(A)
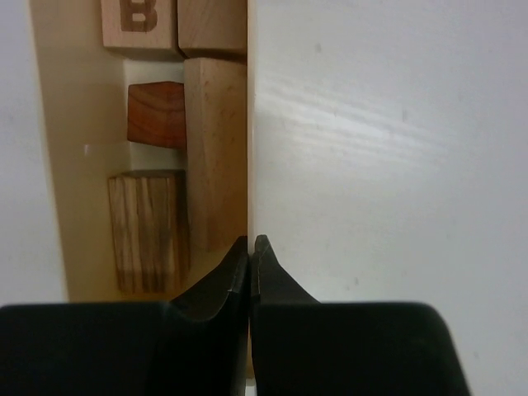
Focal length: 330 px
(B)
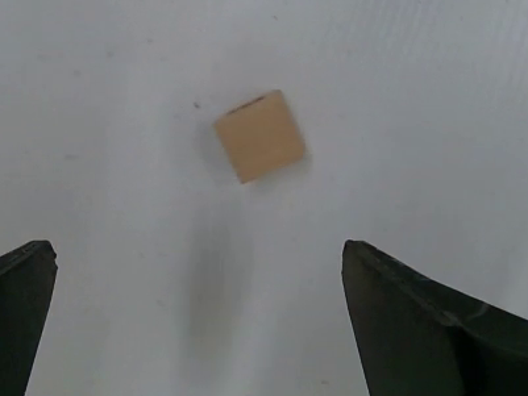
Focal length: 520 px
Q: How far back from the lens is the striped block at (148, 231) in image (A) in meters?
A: The depth is 0.16 meters.
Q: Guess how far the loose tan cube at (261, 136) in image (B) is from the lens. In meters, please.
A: 0.24 meters.
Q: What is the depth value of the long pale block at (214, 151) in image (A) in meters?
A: Around 0.14 meters.
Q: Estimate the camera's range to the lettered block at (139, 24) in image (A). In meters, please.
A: Looks like 0.14 meters.
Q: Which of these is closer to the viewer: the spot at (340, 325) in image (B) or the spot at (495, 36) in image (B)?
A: The spot at (495, 36) in image (B), it seems.
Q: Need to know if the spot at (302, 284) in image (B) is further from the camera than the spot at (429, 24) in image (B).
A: Yes.
